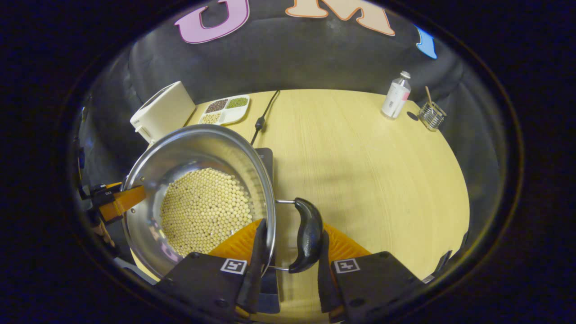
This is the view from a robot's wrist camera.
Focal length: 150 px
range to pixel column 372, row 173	24.0 cm
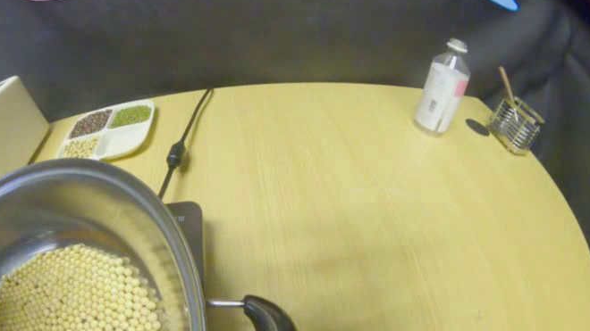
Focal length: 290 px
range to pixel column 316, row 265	21.9 cm
